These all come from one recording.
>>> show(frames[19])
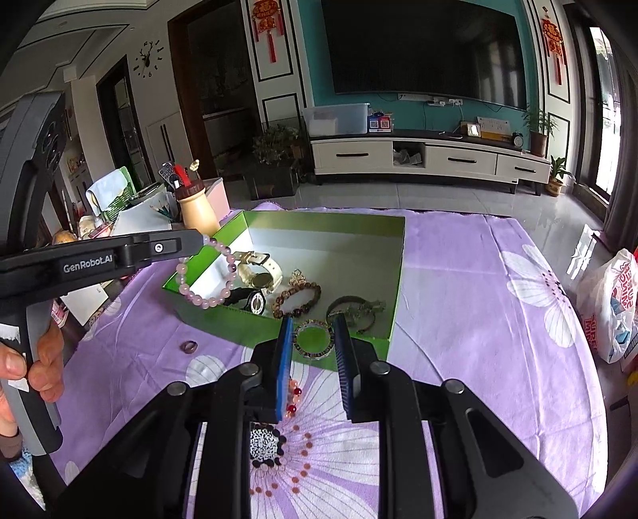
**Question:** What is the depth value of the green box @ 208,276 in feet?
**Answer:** 1.2 ft.

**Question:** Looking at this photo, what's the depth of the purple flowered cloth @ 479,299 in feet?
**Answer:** 0.9 ft.

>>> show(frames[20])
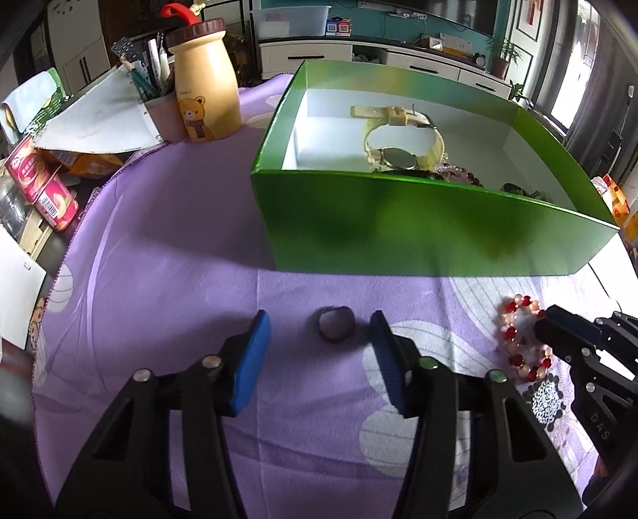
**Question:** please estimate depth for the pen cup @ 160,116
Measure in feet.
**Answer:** 0.7 ft.

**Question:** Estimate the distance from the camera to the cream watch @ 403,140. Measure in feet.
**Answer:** 0.8 ft.

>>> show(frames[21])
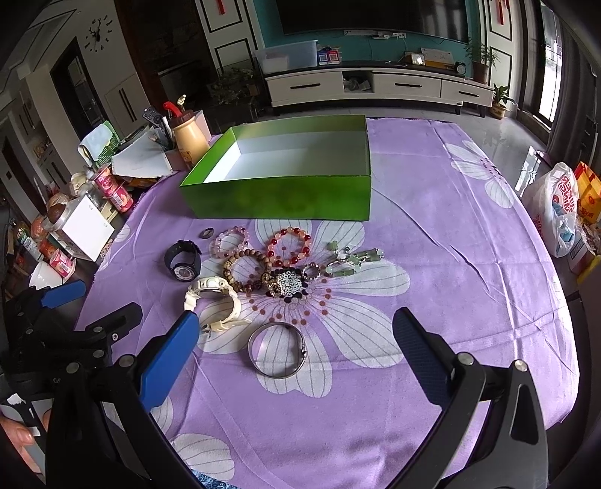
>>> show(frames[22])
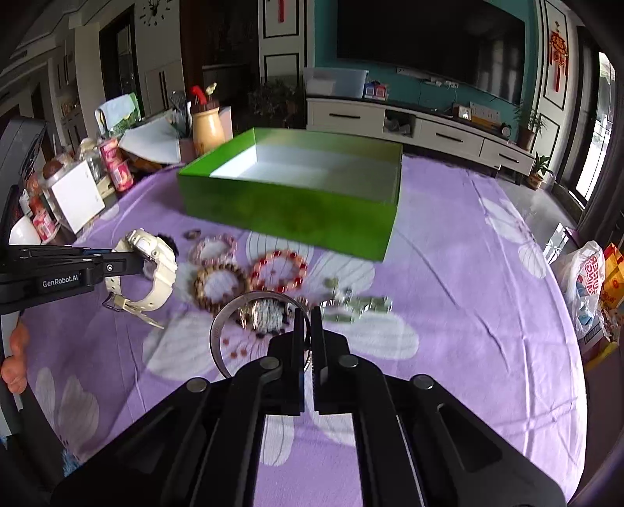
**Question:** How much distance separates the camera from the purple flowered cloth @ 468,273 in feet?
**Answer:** 0.8 ft.

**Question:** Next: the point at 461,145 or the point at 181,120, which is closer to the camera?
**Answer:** The point at 181,120.

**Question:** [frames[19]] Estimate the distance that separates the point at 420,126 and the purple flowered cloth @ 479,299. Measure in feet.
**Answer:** 6.3 ft.

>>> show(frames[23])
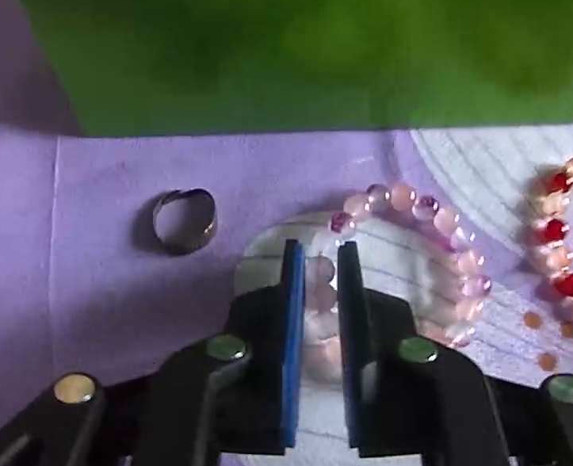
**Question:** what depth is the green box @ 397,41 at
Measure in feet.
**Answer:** 0.4 ft.

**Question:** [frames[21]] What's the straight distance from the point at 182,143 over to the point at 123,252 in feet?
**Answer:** 0.9 ft.

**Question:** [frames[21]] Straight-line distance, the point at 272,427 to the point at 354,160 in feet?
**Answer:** 1.4 ft.

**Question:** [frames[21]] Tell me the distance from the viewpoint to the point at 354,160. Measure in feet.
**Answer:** 1.3 ft.

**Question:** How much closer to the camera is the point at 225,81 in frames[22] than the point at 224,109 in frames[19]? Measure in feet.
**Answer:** 1.6 ft.

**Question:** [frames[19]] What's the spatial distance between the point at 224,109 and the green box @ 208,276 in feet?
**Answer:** 12.7 ft.

